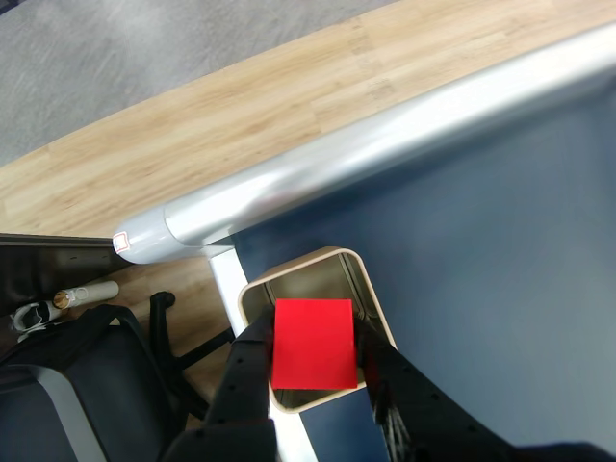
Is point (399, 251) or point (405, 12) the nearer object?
point (399, 251)

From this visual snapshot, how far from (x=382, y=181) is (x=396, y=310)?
4.62 inches

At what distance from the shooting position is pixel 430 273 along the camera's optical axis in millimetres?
214

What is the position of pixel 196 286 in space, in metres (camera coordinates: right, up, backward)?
(-0.403, -0.215, -0.916)

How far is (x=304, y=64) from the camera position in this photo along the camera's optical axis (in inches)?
33.50

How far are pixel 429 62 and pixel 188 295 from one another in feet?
4.030

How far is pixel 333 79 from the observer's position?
84.6cm

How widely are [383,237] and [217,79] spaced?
37.59 inches

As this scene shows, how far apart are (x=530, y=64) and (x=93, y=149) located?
124.7 cm

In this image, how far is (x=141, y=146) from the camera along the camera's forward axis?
0.904m

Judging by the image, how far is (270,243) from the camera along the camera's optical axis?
0.704 feet

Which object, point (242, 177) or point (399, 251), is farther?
point (399, 251)

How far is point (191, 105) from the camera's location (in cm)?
88.5

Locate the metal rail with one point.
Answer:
(384, 145)

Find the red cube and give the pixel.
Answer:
(310, 343)

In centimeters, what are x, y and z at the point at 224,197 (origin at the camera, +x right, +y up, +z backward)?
(-4.3, 1.9, -13.4)

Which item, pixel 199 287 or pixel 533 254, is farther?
pixel 199 287

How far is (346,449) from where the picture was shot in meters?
0.220

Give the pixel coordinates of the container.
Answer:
(370,297)

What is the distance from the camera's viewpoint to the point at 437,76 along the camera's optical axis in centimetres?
81.9
